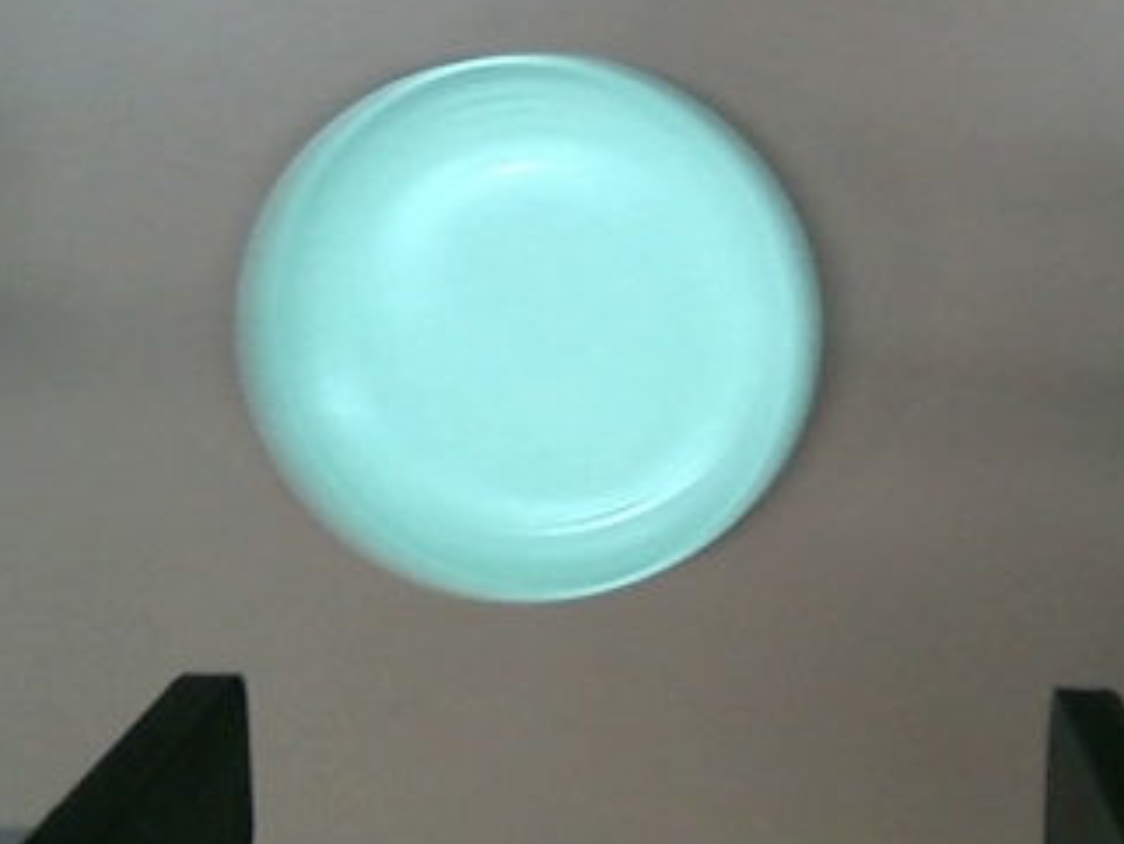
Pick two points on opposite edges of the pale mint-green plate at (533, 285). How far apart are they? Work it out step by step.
Physical span ≈ 19.8 cm
Opposite edges: (528, 57), (528, 600)
Apparent span = 600 - 57 = 543 px
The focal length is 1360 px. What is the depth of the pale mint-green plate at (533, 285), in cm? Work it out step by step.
Distance from the camera = focal length × physical span / apparent span = 1360 × 19.8 / 543 = 49.6 cm
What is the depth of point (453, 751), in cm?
53.3
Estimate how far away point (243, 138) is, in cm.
49.6
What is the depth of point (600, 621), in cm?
52.5
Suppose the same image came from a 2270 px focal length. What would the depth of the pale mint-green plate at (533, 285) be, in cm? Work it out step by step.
Distance from the camera = focal length × physical span / apparent span = 2270 × 19.8 / 543 = 82.8 cm
